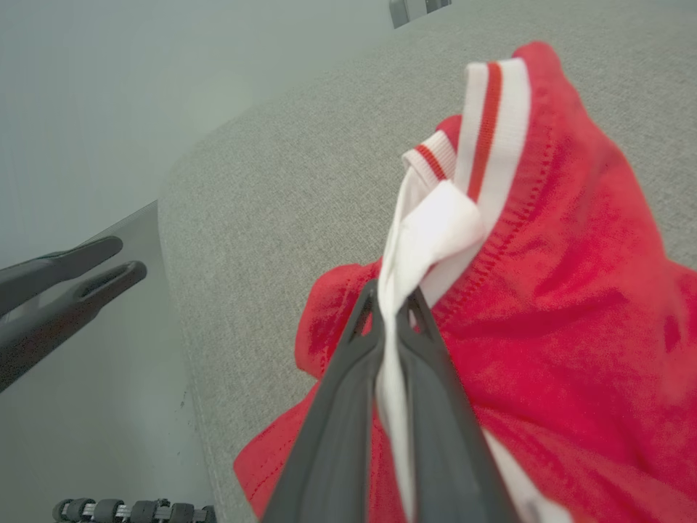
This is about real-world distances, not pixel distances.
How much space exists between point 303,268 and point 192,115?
770mm

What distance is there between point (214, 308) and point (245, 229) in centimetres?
5.9

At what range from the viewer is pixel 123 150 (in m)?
0.787

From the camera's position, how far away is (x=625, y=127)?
0.617 ft

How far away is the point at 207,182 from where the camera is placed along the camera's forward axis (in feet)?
1.038

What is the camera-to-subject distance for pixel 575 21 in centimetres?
29.6

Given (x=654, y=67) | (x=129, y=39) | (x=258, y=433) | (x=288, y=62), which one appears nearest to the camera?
(x=258, y=433)

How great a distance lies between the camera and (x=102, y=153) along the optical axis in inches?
30.36

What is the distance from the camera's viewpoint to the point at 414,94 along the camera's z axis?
28.6 centimetres

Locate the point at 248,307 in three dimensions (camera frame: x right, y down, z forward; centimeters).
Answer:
(-5.8, 2.7, 21.2)

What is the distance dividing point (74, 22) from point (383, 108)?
682mm

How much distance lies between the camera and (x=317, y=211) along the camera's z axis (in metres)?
0.234

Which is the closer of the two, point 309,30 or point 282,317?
point 282,317

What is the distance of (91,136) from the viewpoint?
0.742 metres

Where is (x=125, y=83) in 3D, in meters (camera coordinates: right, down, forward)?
(-0.439, -0.352, 0.720)

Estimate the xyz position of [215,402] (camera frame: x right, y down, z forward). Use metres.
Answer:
(-0.069, 0.074, 0.192)

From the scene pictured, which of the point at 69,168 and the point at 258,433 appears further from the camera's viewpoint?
the point at 69,168

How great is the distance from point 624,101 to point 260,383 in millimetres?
269

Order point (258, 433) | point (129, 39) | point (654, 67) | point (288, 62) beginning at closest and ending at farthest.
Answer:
point (258, 433) → point (654, 67) → point (129, 39) → point (288, 62)

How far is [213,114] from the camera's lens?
84.1 cm

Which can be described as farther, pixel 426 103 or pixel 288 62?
pixel 288 62

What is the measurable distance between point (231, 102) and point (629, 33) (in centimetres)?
79.3

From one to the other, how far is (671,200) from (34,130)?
3.075 feet
